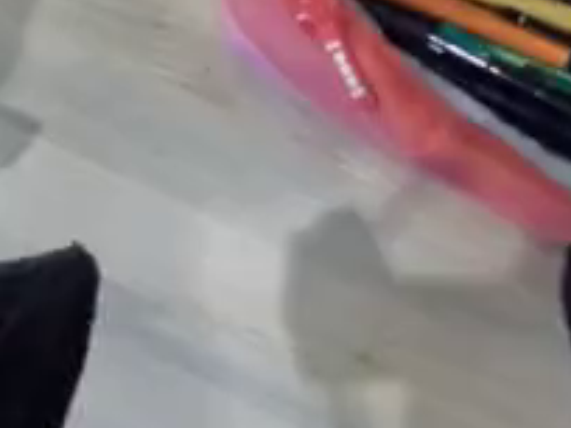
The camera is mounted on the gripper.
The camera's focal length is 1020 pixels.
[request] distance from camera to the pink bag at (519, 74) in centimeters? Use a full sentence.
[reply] As far as I can tell, the pink bag at (519, 74) is 38.8cm from the camera.
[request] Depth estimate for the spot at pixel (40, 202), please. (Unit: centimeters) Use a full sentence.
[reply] From where the picture was taken, the spot at pixel (40, 202) is about 46.6cm away.
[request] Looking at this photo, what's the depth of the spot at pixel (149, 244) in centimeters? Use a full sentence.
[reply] From where the picture was taken, the spot at pixel (149, 244) is about 45.8cm away.
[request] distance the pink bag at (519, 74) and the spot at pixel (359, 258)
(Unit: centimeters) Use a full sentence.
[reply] The spot at pixel (359, 258) lies at a distance from the pink bag at (519, 74) of about 10.7cm.
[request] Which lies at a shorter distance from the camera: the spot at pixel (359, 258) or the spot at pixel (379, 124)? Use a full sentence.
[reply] For the spot at pixel (359, 258) versus the spot at pixel (379, 124), closer to the camera is the spot at pixel (379, 124).
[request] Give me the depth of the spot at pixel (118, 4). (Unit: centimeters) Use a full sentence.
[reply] From the lens, the spot at pixel (118, 4) is about 45.5cm away.
